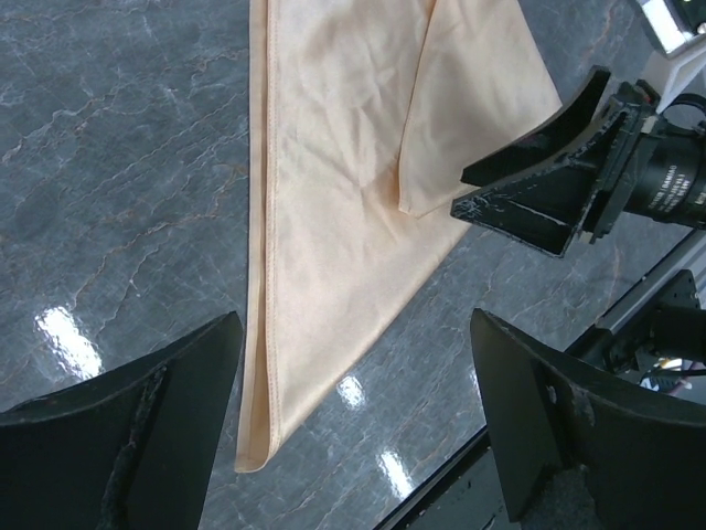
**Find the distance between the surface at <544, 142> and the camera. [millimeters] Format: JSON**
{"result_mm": 322}

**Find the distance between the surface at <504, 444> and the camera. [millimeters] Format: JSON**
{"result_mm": 116}

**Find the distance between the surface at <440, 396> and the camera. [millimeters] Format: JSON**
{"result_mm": 392}

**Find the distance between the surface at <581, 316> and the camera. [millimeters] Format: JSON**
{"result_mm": 482}

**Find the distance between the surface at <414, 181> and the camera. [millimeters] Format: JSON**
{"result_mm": 363}

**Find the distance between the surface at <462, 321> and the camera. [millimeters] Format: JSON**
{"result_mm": 401}

